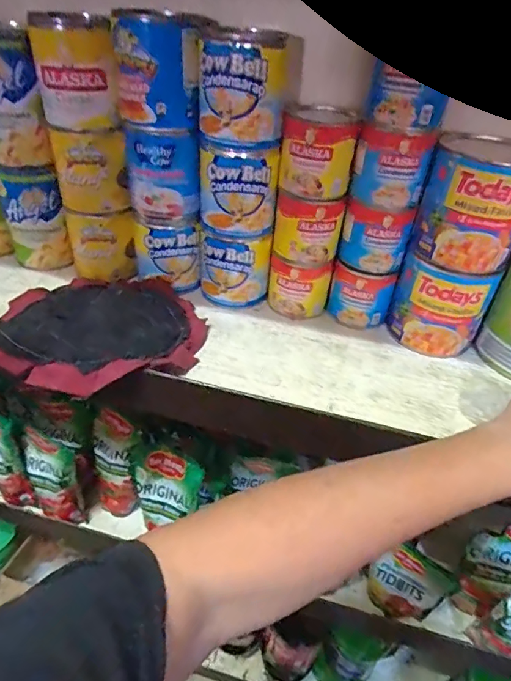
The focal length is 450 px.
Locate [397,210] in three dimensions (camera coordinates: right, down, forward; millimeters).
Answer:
(122, -112, 391)

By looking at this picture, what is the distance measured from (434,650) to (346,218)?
800 millimetres

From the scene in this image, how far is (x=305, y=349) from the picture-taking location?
43.1 centimetres

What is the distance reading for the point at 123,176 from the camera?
428 mm

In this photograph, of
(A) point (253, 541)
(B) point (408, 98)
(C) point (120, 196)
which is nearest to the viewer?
(A) point (253, 541)

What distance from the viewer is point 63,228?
0.481 meters

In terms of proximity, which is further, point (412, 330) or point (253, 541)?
point (412, 330)

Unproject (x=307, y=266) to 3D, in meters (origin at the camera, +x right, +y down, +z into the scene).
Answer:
(0.049, -0.071, 0.433)

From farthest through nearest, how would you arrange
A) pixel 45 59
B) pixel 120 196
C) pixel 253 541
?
pixel 120 196 > pixel 45 59 > pixel 253 541

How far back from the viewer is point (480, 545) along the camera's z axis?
0.487m

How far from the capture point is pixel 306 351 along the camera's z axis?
43.0cm

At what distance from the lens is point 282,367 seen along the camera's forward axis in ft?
1.347

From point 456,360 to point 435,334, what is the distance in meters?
0.039

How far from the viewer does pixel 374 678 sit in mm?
825

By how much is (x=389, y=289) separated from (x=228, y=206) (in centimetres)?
17.5

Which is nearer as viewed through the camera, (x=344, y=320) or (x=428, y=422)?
(x=428, y=422)

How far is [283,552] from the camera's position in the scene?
0.792 ft

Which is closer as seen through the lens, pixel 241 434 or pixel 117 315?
pixel 241 434

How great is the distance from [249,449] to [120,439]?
229mm

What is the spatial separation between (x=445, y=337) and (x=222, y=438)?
222mm

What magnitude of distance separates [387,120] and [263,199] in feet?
0.396

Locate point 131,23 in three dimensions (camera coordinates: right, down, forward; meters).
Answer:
(-0.093, -0.238, 0.341)

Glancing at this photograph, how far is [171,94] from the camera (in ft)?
1.211
